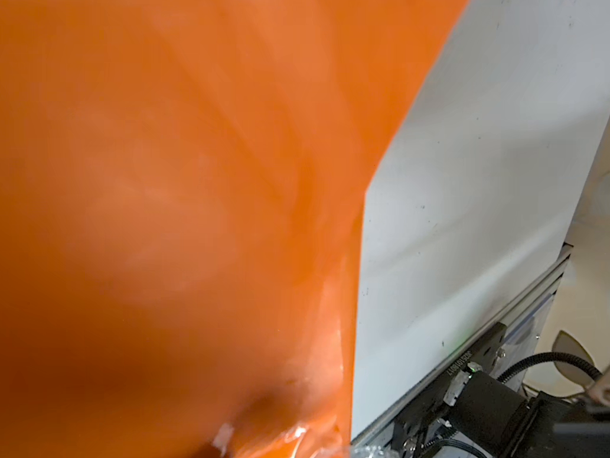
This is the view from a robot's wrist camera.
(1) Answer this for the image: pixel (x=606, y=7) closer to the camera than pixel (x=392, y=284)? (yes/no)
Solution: no
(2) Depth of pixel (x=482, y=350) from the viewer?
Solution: I'd estimate 0.422 metres.
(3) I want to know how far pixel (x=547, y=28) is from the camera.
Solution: Maybe 0.280 metres.
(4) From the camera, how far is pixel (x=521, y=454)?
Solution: Estimated at 0.335 metres.
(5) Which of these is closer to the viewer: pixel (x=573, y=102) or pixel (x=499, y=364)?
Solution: That would be pixel (x=573, y=102).
